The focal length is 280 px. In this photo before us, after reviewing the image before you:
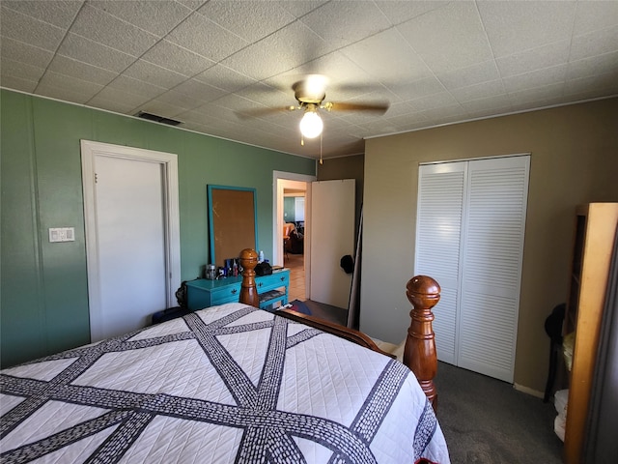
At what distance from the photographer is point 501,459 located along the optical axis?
5.63 ft

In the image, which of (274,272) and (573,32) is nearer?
(573,32)

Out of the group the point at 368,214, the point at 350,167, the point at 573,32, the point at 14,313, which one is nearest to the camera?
the point at 573,32

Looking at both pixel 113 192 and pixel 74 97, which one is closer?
pixel 74 97

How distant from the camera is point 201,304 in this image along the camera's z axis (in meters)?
2.77

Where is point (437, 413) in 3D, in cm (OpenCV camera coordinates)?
(99, 139, 214)

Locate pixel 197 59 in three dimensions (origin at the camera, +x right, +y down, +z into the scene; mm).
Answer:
(-615, -950, 1532)

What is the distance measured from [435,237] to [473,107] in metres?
1.19

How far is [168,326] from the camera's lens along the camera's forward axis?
1.59 metres

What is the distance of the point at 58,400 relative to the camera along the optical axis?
39.4 inches

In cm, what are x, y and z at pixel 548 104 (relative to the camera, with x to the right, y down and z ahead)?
(184, -97, 213)

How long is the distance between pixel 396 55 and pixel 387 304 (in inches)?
94.7

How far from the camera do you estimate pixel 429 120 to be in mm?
2533

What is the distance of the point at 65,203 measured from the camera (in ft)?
7.05

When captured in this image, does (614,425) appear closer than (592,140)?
Yes

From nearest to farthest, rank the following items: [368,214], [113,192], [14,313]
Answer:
1. [14,313]
2. [113,192]
3. [368,214]

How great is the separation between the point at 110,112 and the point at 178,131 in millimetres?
574

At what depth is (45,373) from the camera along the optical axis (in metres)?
1.16

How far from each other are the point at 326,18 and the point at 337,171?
3.14 m

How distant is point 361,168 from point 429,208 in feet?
4.88

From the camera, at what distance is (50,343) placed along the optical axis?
7.02 feet

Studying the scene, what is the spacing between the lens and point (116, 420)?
0.91 m

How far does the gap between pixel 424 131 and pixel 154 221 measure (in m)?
2.82
